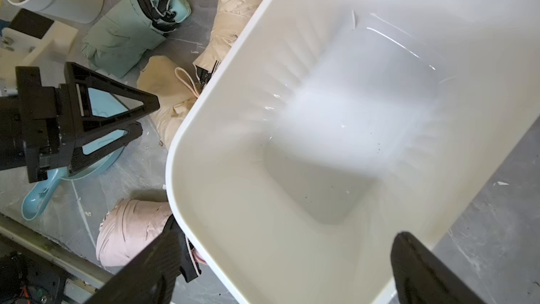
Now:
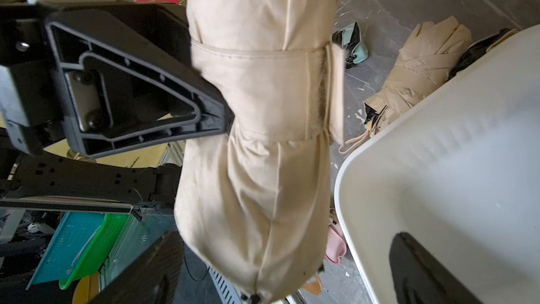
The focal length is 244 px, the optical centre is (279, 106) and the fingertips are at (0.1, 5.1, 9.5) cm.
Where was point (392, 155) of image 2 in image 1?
[235, 113]
